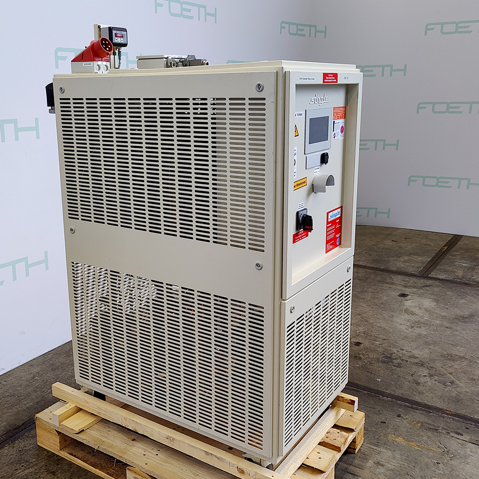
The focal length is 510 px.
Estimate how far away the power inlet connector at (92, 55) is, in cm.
191.3
